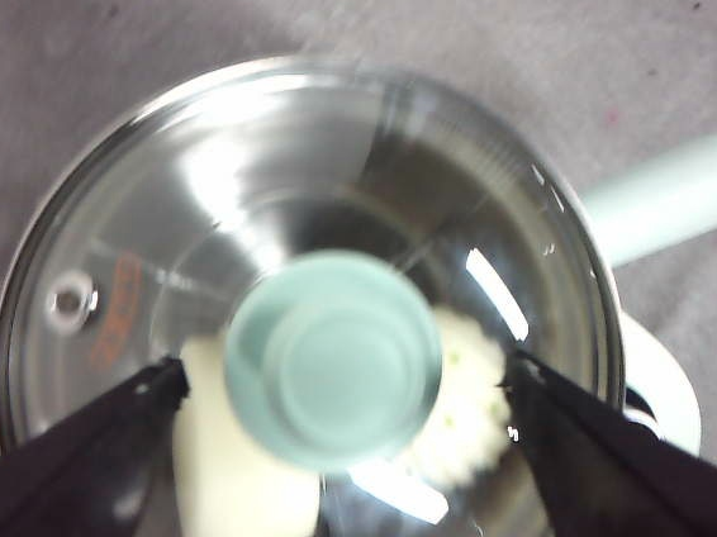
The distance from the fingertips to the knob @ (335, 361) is 0.022 meters.
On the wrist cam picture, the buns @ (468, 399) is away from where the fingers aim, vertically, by 0.036 meters down.
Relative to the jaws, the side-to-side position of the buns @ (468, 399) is 0.036 meters right.
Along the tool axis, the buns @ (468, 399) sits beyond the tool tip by 0.040 meters.
